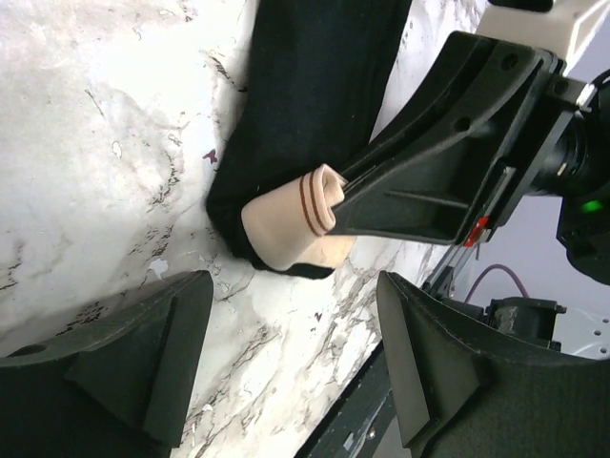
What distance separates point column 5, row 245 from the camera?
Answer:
About 9.5 centimeters.
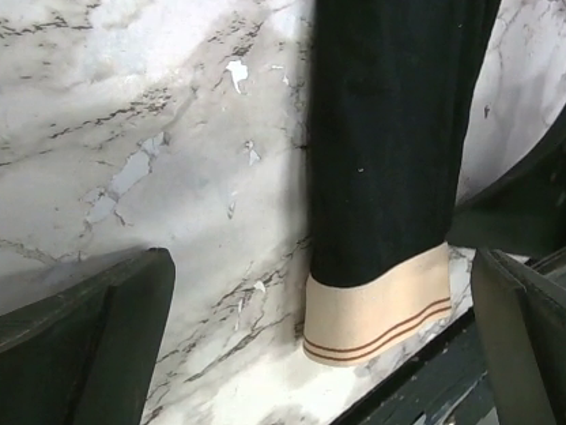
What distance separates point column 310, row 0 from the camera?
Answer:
About 16.5 centimeters.
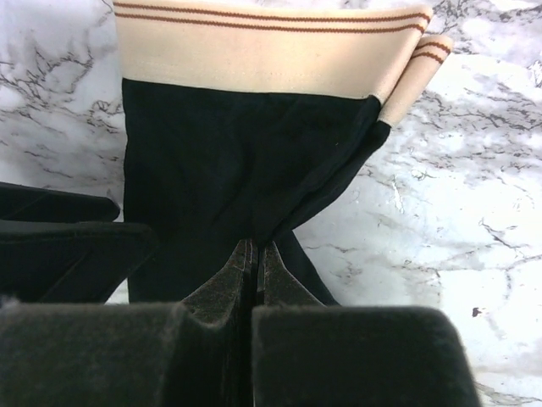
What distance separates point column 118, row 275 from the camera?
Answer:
About 15.6 centimeters.
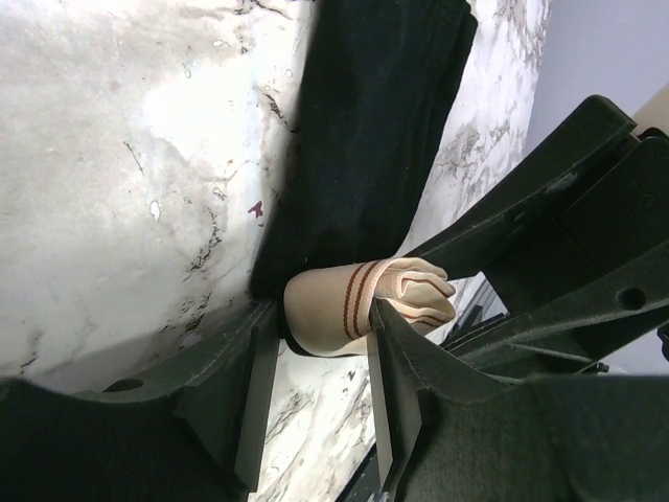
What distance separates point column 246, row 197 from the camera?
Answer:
About 13.0 centimeters.
